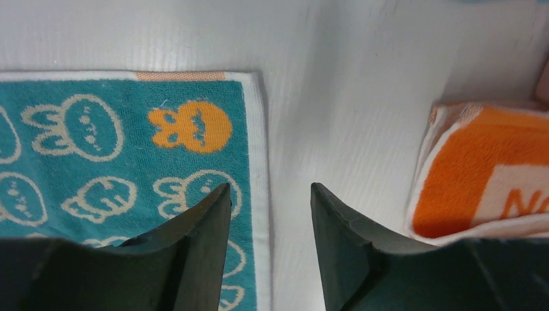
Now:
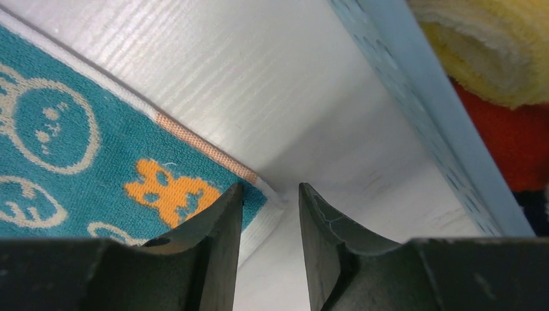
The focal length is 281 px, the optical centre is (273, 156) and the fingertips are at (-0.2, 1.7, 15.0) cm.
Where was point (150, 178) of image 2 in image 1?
[163, 123]
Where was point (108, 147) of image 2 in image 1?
[125, 118]
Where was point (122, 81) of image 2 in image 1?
[106, 68]
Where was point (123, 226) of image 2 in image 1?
[172, 173]
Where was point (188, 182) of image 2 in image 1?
[185, 109]
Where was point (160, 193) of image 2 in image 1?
[176, 130]
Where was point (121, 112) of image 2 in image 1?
[116, 87]
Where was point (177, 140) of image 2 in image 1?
[158, 83]
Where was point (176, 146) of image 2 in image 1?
[160, 87]
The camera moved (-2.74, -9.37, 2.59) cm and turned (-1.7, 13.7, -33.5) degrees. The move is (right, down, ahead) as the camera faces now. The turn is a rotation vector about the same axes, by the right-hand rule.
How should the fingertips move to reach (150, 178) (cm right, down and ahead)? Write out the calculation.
Match in image 1: (163, 123)
Lens distortion: small
Corrected for the turn = (163, 123) rotated by (1.7, -13.7, 33.5) degrees = (125, 27)
Shift in y = 27 - 178 = -151 px
Pixels from centre = 27 - 156 = -129 px
Depth = (focal length * move down - pixels from centre * move ahead) / shift = (281 * (-9.37) - (-129) * 2.59) / (-151) = (-2632.97 - (-334.11)) / (-151) = -2298.86 / (-151) = 15.2 cm
Right of the camera = (x - centre x) * depth / focal length = (150 - 273) * 15.2 / 281 = -6.7 cm
Down from the camera = (y - centre y) * depth / focal length = (178 - 156) * 15.2 / 281 = 1.2 cm
From the fingertips = (right, down, depth) - fingertips = (-6.7, 1.2, 15.2) - (-0.2, 1.7, 15.0) = (-6.5, -0.5, 0.2) cm
Is that point where the fingertips would close? no
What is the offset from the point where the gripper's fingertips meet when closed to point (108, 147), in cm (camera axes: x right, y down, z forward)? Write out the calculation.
Match in image 1: (125, 118)
Lens distortion: small
Corrected for the turn = (125, 118) rotated by (1.7, -13.7, 33.5) degrees = (87, -6)
Shift in y = -6 - 147 = -153 px
Pixels from centre = -6 - 156 = -162 px
Depth = (focal length * move down - pixels from centre * move ahead) / shift = (281 * (-9.37) - (-162) * 2.59) / (-153) = (-2632.97 - (-419.58)) / (-153) = -2213.39 / (-153) = 14.5 cm
Right of the camera = (x - centre x) * depth / focal length = (108 - 273) * 14.5 / 281 = -8.5 cm
Down from the camera = (y - centre y) * depth / focal length = (147 - 156) * 14.5 / 281 = -0.5 cm
From the fingertips = (right, down, depth) - fingertips = (-8.5, -0.5, 14.5) - (-0.2, 1.7, 15.0) = (-8.3, -2.2, -0.5) cm
Is that point where the fingertips would close? no
